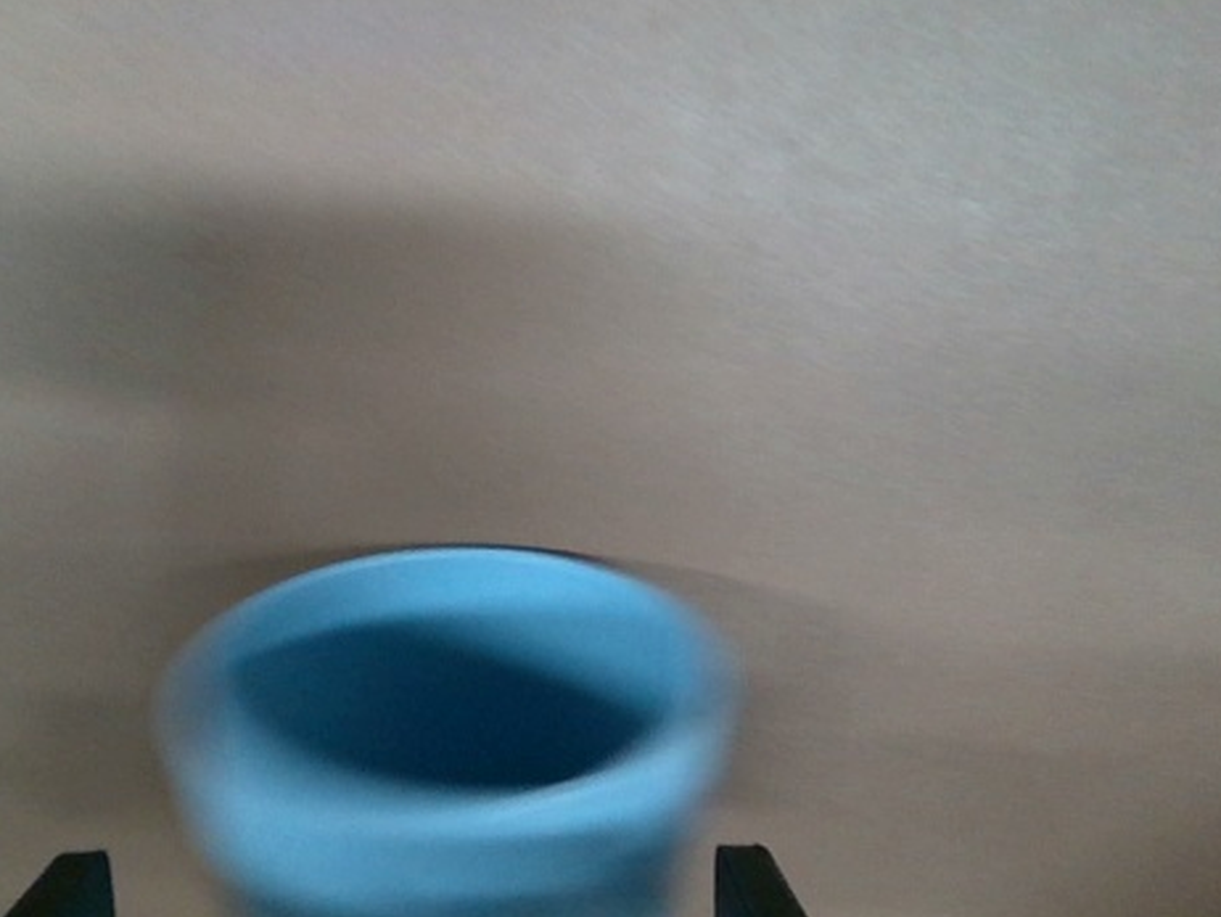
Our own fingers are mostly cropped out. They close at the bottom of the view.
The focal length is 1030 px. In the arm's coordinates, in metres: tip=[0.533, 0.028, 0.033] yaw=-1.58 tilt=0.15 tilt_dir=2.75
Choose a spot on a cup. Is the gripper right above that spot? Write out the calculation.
Cup: at (440, 759)
Going straight down, the gripper lands at: (417, 873)
Offset right in the image ≈ 0.002 m
Offset up in the image ≈ 0.009 m
Image right, in the arm's axes = (cos(yaw), sin(yaw)) = (cos(-1.58), sin(-1.58)) = (-0.009, -1.000)
Image up, in the arm's axes = (-sin(yaw), cos(yaw)) = (1.000, -0.009)
Move = offset right × image right + offset up × image up = 0.002 × (-0.009, -1.000) + 0.009 × (1.000, -0.009) = (0.009, -0.002) m
Goal = tip + move = (0.533, 0.028) + (0.009, -0.002) = (0.542, 0.026) m
Length of the move = √(0.009² + (-0.002)²) = 0.009 m
Lined up (within 0.02 m)? 0.009 < 0.02, so yes
